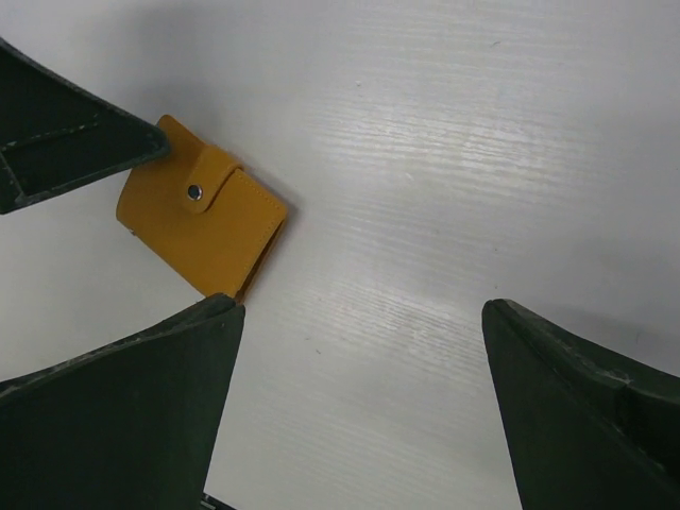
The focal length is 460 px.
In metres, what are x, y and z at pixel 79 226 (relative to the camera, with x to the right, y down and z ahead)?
(-0.189, -0.021, 0.342)

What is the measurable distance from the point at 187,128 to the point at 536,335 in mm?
259

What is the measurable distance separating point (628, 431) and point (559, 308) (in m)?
0.163

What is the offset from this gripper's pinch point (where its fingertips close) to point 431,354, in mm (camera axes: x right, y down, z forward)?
(43, 36, 94)

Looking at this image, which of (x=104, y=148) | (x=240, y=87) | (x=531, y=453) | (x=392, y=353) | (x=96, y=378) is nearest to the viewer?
(x=96, y=378)

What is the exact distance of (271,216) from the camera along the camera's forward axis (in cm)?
25.6

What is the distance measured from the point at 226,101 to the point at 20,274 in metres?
0.230

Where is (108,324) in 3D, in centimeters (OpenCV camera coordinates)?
(-16.5, 5.0, 33.8)

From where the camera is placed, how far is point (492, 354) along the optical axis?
139 millimetres

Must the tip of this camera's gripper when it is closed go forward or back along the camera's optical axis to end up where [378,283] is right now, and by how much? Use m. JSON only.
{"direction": "forward", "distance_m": 0.103}

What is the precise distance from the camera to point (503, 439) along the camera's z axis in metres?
0.231

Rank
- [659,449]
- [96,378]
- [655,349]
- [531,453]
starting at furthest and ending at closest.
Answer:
[655,349] > [531,453] > [96,378] > [659,449]

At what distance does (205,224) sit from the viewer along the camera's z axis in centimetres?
27.4

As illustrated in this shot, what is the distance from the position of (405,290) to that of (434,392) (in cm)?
5.7

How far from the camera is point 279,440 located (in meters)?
0.287

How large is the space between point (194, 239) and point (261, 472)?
15.3cm

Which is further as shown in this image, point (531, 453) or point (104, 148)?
point (104, 148)

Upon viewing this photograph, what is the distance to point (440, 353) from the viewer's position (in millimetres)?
241

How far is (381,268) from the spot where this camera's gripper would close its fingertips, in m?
0.103

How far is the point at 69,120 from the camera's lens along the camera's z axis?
21.6cm

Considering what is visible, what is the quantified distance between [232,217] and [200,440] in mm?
166

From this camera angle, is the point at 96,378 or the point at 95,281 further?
the point at 95,281

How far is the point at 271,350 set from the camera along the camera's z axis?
0.284 m

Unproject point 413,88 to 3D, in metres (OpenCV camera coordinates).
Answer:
(0.039, -0.087, 0.236)

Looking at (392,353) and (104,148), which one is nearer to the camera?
(104,148)

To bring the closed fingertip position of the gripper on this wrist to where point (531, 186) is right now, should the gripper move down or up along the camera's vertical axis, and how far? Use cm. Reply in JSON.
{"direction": "up", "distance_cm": 5.1}

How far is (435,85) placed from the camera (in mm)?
232
